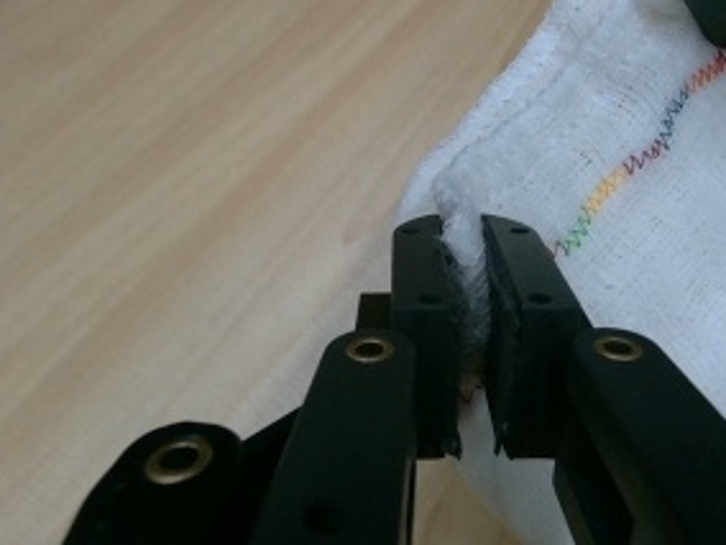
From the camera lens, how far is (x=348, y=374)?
0.070 m

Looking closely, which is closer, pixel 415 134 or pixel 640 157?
pixel 640 157

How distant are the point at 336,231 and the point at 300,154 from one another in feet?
0.101

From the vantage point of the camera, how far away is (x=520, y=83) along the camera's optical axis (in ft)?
0.411

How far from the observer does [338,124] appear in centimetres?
17.8

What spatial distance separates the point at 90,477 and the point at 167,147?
0.328 ft

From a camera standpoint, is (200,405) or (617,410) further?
(200,405)

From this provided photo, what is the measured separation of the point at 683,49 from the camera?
120mm

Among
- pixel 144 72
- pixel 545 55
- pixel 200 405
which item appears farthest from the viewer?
pixel 144 72

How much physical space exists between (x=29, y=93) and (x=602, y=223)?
7.73 inches

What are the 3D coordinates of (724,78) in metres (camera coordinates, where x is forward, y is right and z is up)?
(0.122, 0.085, 0.046)

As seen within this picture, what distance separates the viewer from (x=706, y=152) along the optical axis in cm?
11.8

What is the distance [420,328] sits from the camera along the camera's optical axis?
0.079 meters

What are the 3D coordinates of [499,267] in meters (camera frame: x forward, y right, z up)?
(0.090, 0.023, 0.001)

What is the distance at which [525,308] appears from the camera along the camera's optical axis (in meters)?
0.074

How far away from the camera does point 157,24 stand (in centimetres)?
21.2

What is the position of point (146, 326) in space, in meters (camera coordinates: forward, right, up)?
(0.159, -0.059, -0.015)

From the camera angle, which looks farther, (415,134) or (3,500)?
(415,134)

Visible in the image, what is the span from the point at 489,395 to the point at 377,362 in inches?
1.15

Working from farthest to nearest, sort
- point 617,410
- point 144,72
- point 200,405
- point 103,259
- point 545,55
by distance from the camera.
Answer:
point 144,72, point 103,259, point 200,405, point 545,55, point 617,410

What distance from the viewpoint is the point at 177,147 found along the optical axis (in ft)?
0.606

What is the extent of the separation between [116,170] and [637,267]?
157 mm

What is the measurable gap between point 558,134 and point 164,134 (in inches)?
5.04
